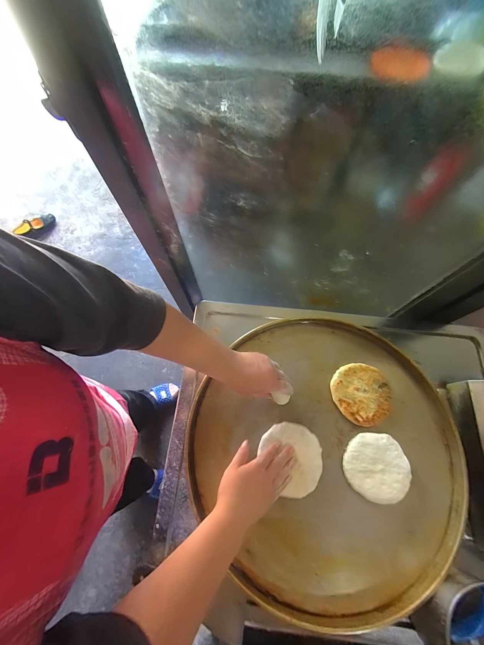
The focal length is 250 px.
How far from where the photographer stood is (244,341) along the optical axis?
0.572m

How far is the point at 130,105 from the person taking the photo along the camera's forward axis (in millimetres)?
303

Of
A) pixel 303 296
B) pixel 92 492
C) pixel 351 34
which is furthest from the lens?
pixel 303 296

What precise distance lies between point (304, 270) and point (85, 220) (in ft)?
5.077

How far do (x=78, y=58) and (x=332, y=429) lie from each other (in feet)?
2.135

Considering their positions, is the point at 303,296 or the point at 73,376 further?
the point at 303,296

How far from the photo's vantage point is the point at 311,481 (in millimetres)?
474

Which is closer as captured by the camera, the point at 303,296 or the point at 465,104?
the point at 303,296

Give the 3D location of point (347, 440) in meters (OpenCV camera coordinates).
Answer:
(0.214, 0.240, 0.509)

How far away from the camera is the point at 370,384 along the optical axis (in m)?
0.530

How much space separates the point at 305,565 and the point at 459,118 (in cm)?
159.6

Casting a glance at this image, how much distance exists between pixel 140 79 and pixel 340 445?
662mm

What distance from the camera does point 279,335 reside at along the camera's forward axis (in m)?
0.587

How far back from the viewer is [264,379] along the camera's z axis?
0.431 meters

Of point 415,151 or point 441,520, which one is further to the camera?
point 415,151

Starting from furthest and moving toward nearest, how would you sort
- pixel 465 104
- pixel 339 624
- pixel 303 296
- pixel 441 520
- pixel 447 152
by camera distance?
pixel 447 152 > pixel 465 104 > pixel 303 296 > pixel 441 520 > pixel 339 624

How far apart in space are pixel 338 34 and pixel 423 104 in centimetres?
116.3

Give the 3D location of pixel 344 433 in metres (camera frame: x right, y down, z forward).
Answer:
(0.211, 0.227, 0.515)

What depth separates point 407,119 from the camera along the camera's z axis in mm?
1048

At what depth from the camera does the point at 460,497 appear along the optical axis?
46.5 cm

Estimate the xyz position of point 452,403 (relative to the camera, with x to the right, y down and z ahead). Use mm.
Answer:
(473, 182, 564)

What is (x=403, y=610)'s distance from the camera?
1.311 feet

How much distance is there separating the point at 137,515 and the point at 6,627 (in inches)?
42.24
